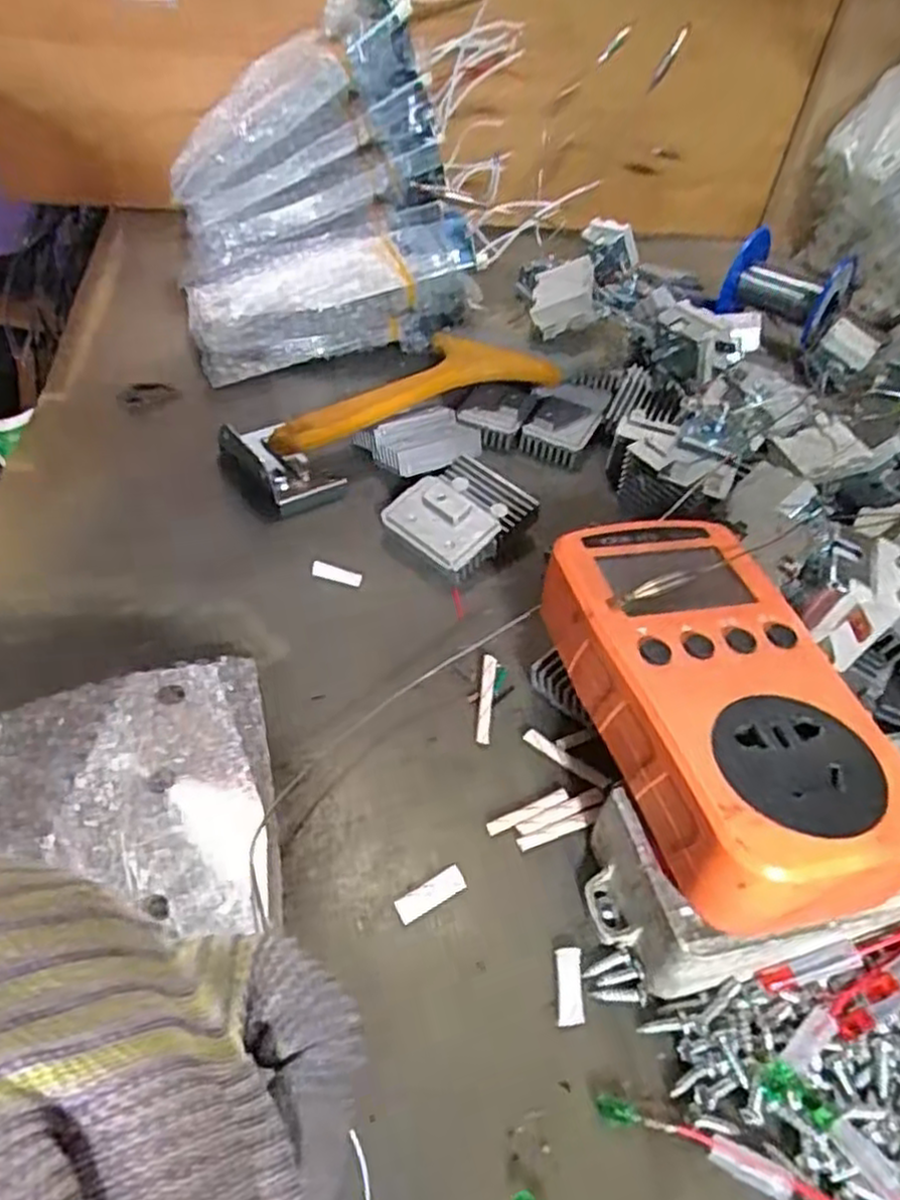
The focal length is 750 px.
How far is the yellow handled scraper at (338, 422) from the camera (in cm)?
37.6
